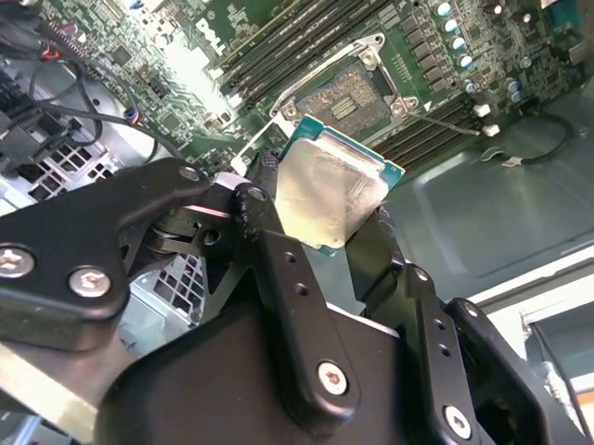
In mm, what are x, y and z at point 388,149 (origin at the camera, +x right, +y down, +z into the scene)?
(78, -60, 310)

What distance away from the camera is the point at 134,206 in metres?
0.081

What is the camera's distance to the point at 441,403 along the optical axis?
69 millimetres

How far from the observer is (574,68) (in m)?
0.269

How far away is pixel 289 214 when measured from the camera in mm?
149

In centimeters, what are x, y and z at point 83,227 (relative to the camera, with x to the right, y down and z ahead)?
(-4.0, 0.1, 6.9)

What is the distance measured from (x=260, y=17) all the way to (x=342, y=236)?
18.7 centimetres

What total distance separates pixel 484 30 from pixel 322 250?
21.6 cm

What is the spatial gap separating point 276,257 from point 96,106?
29.9 centimetres

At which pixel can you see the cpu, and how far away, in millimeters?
[329,191], 142 millimeters

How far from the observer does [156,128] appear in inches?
12.05

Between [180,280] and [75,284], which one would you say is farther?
[180,280]

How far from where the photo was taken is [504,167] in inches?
10.94

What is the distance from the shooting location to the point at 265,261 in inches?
3.23

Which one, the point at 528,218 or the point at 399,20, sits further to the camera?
the point at 399,20

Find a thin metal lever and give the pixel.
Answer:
(453,127)

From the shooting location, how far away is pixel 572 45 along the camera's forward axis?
0.806ft

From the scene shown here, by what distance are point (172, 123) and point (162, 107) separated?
15 millimetres

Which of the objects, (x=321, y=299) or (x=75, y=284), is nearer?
(x=75, y=284)
